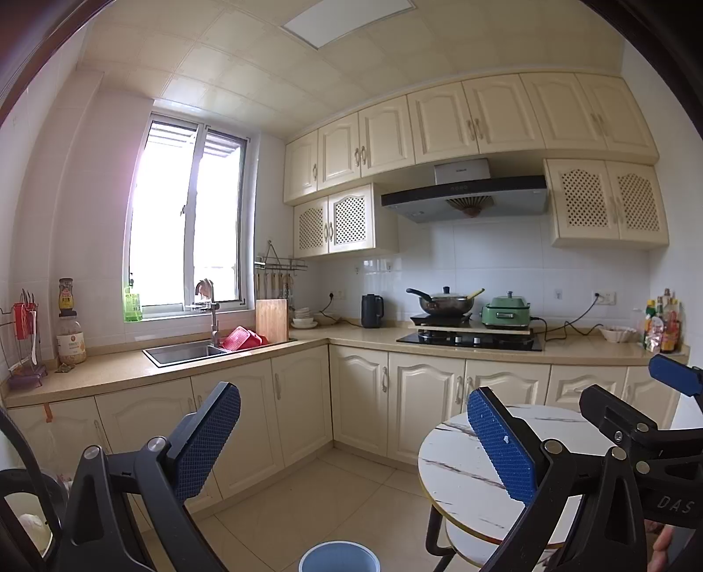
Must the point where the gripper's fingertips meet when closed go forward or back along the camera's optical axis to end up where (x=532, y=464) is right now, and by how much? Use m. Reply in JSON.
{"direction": "back", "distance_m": 0.066}

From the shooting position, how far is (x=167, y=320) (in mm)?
1316

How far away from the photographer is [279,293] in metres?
2.046

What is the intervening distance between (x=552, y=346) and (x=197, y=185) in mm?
2339

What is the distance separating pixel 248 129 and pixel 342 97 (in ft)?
2.750

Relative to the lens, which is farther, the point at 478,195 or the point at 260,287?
the point at 260,287

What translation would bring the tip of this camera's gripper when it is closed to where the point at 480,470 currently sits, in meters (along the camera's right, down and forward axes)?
(0.216, 0.238, 0.254)

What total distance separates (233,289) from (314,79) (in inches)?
61.15

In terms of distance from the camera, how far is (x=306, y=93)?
4.837 feet

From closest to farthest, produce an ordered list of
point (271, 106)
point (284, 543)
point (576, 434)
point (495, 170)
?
1. point (576, 434)
2. point (284, 543)
3. point (495, 170)
4. point (271, 106)

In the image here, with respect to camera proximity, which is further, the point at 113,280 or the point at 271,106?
the point at 271,106

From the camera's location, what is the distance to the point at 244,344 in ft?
4.480

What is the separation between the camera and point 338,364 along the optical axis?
1.629 m

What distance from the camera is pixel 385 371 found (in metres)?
1.453

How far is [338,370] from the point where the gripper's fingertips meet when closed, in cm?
153.7

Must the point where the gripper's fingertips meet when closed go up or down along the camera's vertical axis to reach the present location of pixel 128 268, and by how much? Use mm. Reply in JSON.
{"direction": "up", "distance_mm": 267}

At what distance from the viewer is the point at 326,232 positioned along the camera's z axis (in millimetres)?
2001

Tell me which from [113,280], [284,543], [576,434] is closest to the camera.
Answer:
[576,434]

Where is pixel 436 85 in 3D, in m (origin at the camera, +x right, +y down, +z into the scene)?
(0.528, -1.421, 1.300)

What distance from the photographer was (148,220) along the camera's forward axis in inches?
52.96

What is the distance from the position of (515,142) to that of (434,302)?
1000 mm

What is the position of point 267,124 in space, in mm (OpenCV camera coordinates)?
(-688, -1478, 1816)

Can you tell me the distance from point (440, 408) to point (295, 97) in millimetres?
2148

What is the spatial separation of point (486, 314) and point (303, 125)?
193.9cm

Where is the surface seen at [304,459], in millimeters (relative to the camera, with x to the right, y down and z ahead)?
(-285, 869, 1456)

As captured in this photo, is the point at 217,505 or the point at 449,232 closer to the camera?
the point at 217,505

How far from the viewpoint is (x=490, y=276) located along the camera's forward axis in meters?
1.643
